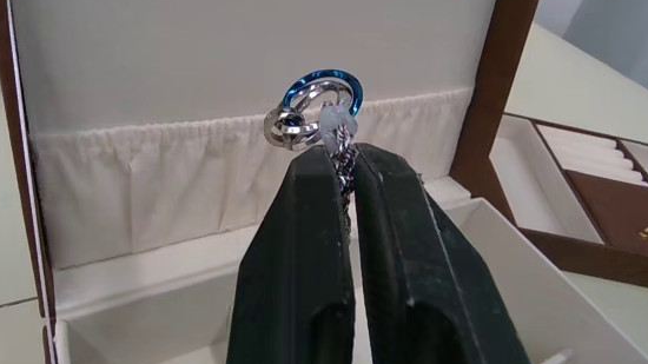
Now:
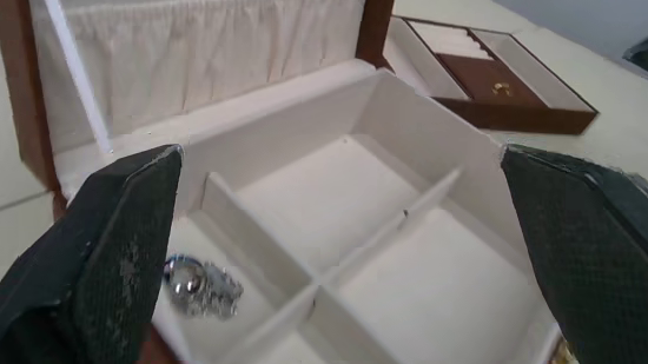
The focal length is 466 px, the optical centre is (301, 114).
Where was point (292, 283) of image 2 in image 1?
out of view
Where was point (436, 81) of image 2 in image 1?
[562, 207]
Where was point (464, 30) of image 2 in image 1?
[612, 140]
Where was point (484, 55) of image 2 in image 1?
[637, 180]
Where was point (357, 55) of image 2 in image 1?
[451, 174]
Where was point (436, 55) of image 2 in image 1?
[565, 174]
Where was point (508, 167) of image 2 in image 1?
on the gripper
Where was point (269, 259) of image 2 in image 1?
out of view
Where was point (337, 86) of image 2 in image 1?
hidden
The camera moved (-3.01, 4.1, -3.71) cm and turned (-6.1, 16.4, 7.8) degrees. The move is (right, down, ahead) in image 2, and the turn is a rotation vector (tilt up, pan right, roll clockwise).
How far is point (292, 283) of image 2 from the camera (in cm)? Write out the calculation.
Same point in image 1: out of view, so can't triangulate
Depth by eye ~ 21.7 cm
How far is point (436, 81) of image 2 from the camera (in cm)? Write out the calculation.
Same point in image 1: (562, 207)
Lens distortion: small
Without the rotation = (562, 207) rotated by (6.1, -16.4, -7.8) degrees = (411, 126)
Disparity in y = 126 - 81 = 45 px
Pixels from centre = 126 - 114 = 12 px
Depth = (focal length * move down - pixels from centre * move ahead) / disparity = (466 * 4.1 - 12 * (-3.71)) / 45 = (1910.6 - (-44.52)) / 45 = 1955.12 / 45 = 43.4 cm
